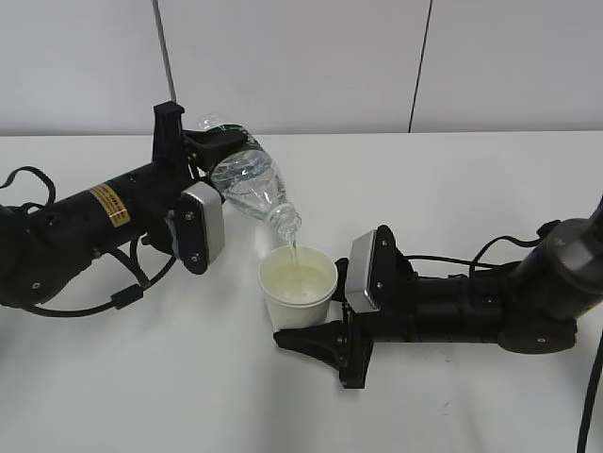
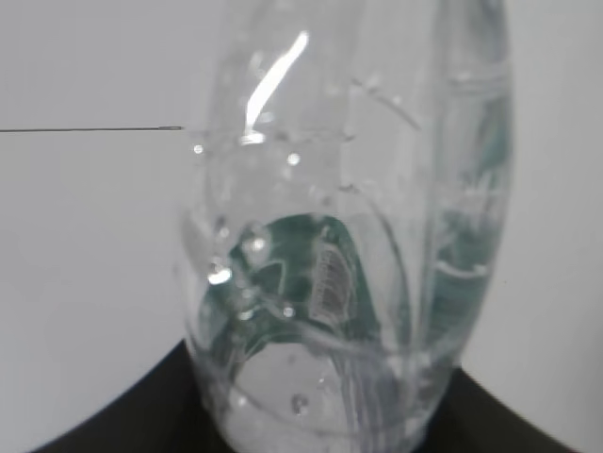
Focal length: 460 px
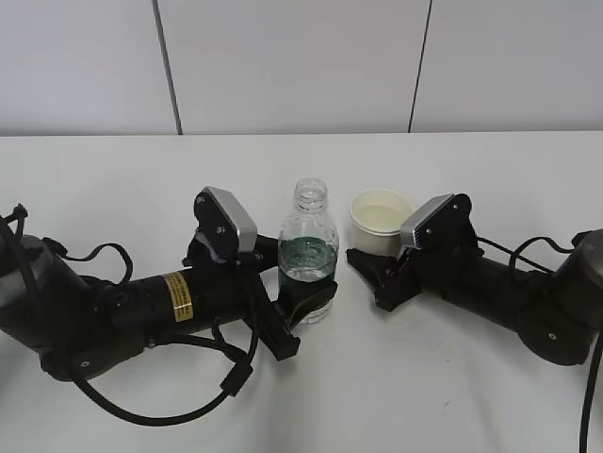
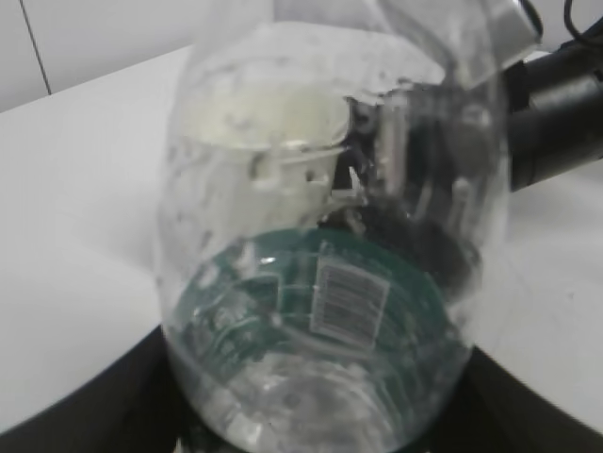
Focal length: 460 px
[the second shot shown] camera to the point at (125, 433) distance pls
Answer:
6.9 cm
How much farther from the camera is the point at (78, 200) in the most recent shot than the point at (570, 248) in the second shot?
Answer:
3.8 cm
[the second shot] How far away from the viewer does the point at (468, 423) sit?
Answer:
7.3 cm
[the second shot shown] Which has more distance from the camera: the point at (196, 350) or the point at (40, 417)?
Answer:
The point at (40, 417)
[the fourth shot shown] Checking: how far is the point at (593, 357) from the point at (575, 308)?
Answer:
2.8 cm
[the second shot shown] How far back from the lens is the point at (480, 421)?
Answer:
7.4 cm
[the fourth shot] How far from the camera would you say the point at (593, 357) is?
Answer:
19.2 cm
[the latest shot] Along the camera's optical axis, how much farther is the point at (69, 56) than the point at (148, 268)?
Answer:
21.8 cm
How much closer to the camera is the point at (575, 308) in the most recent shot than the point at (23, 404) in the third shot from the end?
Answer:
14.6 cm
